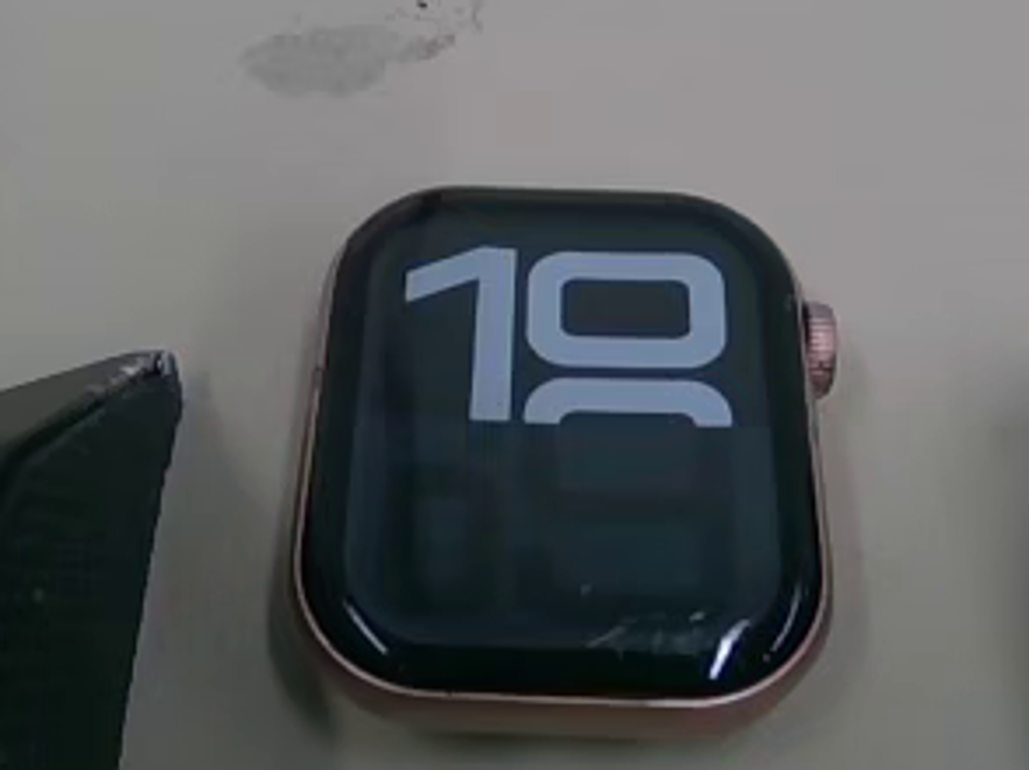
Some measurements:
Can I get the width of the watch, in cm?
Probably around 3.5 centimeters.
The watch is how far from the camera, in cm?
Depth: 9.0 centimeters.
